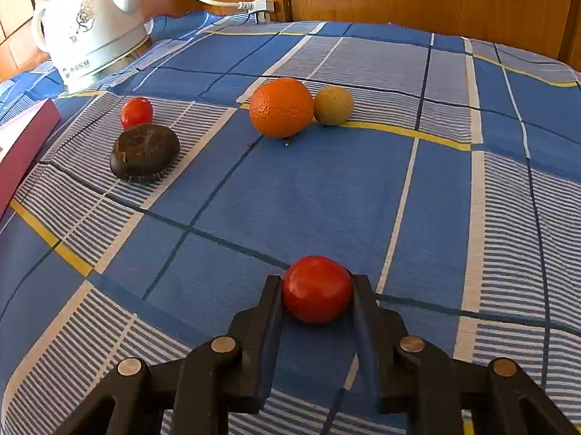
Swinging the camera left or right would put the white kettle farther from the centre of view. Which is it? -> right
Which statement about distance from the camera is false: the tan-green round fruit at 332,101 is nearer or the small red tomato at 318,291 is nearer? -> the tan-green round fruit is nearer
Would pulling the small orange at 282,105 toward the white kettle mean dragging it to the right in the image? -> no
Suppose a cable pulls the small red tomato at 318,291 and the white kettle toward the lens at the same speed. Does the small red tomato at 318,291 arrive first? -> yes
